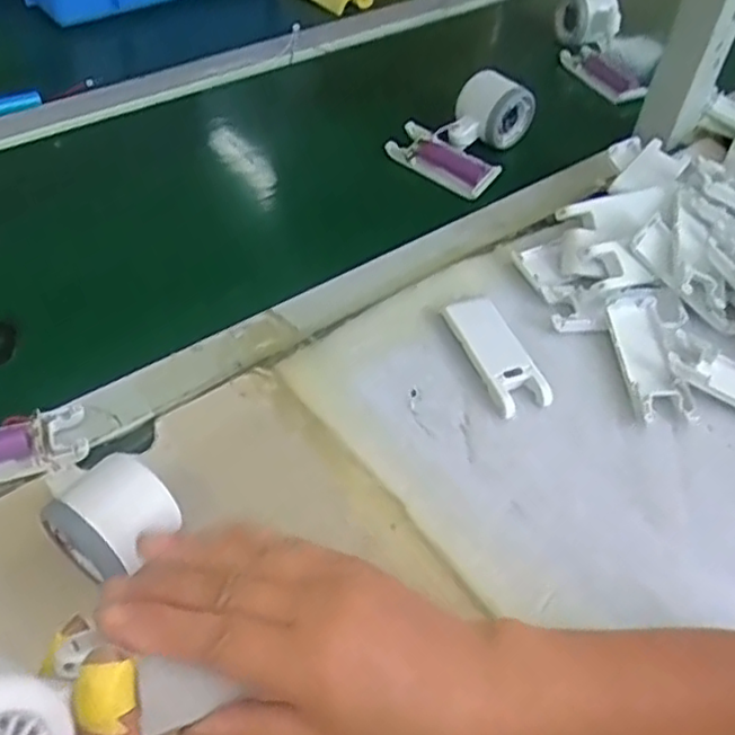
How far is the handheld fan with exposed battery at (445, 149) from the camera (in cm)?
69.7
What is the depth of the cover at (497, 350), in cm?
53.3
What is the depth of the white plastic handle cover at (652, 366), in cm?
54.3
